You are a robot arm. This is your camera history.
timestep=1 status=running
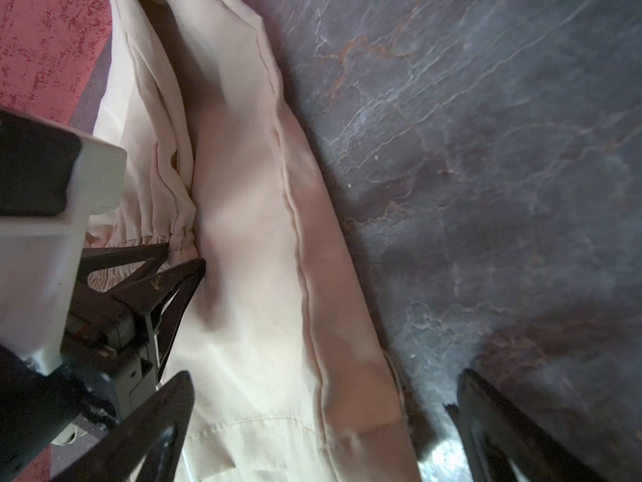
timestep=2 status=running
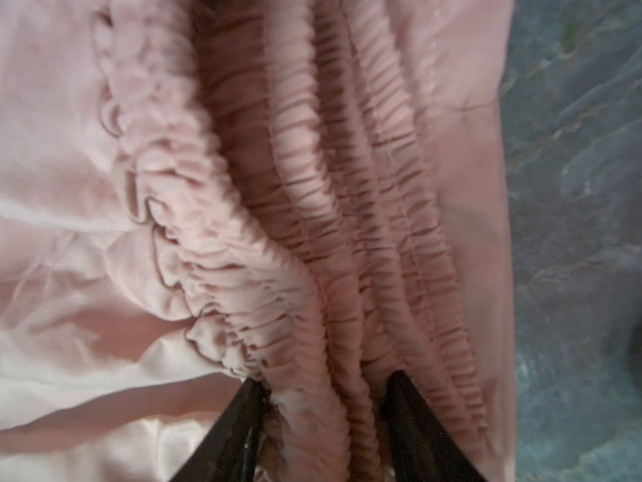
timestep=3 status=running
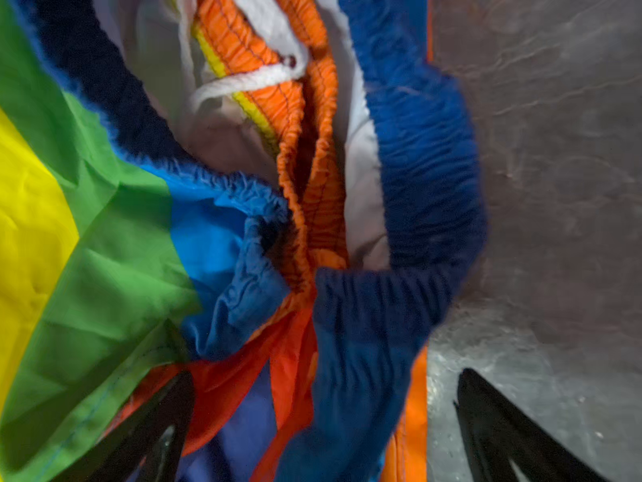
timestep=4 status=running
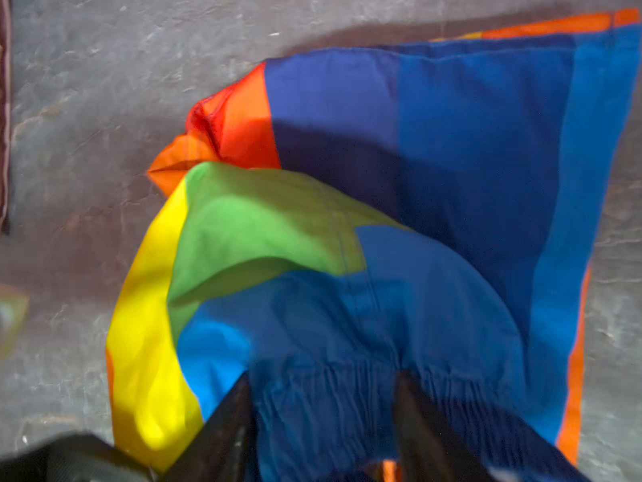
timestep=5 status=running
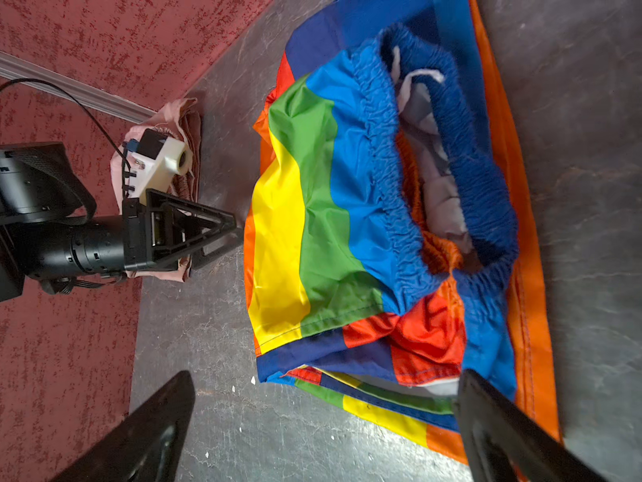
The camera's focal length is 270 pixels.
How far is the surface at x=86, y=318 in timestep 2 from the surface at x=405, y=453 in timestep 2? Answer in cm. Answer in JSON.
{"estimate_cm": 11.0}
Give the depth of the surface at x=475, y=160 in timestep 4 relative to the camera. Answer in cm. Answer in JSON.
{"estimate_cm": 14.0}
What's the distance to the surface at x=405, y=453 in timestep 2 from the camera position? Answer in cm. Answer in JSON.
{"estimate_cm": 7.6}
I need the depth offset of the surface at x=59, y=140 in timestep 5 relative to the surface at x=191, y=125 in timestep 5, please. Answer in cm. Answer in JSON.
{"estimate_cm": 11.6}
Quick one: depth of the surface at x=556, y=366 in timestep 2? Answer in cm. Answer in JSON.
{"estimate_cm": 9.1}
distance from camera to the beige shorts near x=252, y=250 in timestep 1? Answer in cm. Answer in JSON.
{"estimate_cm": 17.0}
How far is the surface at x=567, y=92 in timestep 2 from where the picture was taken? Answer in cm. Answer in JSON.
{"estimate_cm": 8.4}
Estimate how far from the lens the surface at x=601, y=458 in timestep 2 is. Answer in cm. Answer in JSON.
{"estimate_cm": 9.0}
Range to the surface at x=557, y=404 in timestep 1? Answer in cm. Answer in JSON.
{"estimate_cm": 8.8}
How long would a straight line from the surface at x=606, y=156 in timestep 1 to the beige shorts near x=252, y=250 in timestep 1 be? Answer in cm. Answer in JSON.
{"estimate_cm": 15.9}
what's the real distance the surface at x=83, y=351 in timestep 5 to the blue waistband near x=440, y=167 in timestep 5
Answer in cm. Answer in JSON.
{"estimate_cm": 84.0}
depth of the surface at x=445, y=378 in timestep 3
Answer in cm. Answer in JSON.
{"estimate_cm": 12.8}
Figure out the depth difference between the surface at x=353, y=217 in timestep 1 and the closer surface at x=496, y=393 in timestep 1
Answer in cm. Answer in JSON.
{"estimate_cm": 5.3}
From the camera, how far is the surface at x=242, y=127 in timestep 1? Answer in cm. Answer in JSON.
{"estimate_cm": 18.0}
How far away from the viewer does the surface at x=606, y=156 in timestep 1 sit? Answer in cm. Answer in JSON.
{"estimate_cm": 8.2}
